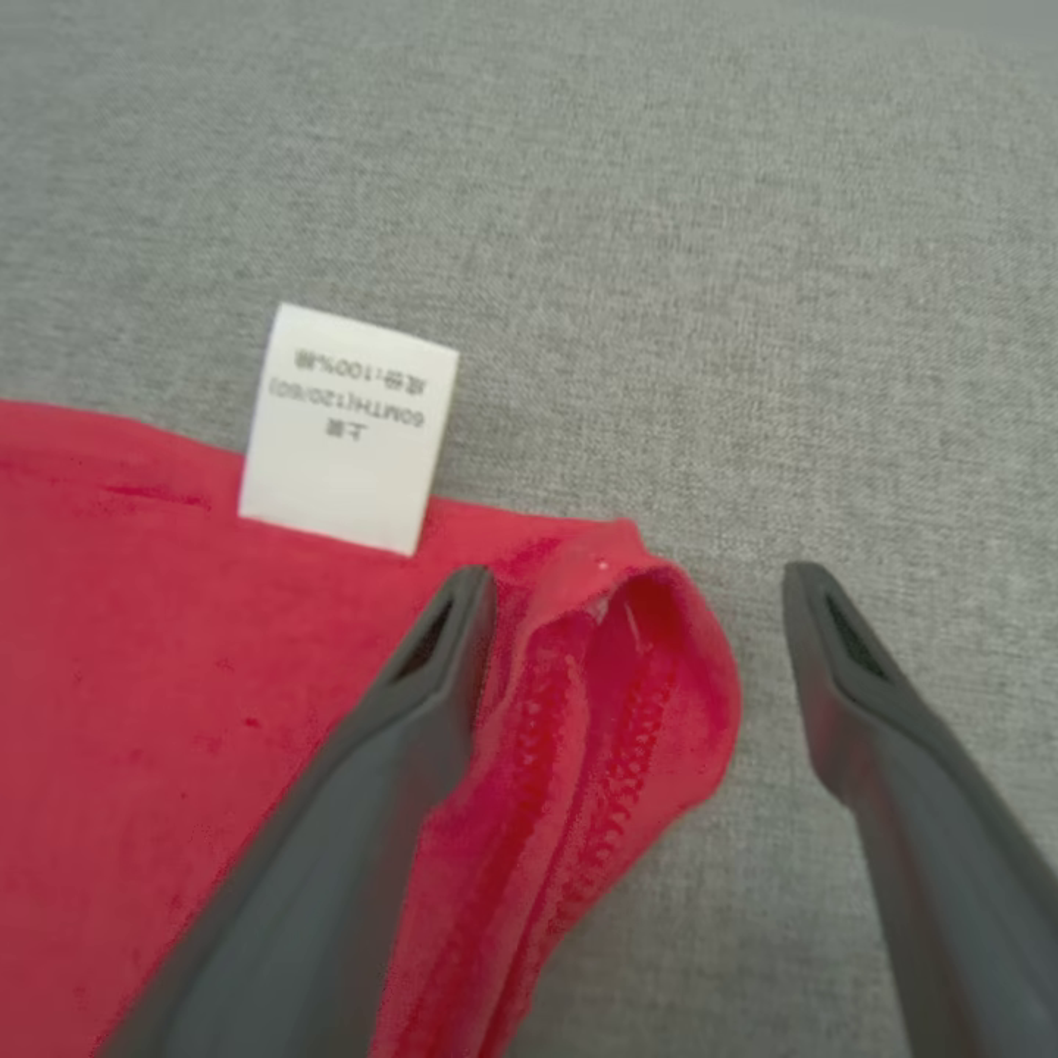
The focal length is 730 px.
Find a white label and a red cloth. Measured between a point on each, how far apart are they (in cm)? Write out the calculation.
White label: at (353, 379), depth ≈ 10.3 cm
Red cloth: at (19, 666), depth ≈ 10.3 cm
Gap in the image plane ≈ 6.5 cm
Depth gap = 10.3 − 10.3 = 0.0 cm
Straight-line distance = √(gap in the image plane² + depth gap²) = √(6.5² + 0.0²) = 6.5 cm
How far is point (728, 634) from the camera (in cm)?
11.6
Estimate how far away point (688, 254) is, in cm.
14.8
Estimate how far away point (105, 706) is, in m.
0.102
